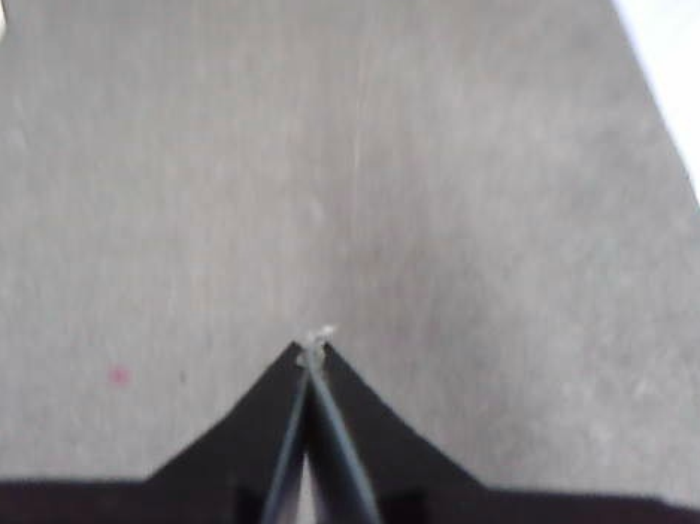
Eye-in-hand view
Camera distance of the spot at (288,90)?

about 527 mm

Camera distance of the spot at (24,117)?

about 455 mm

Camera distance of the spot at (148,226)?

about 444 mm

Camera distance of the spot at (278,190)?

about 483 mm

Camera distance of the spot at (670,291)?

about 534 mm

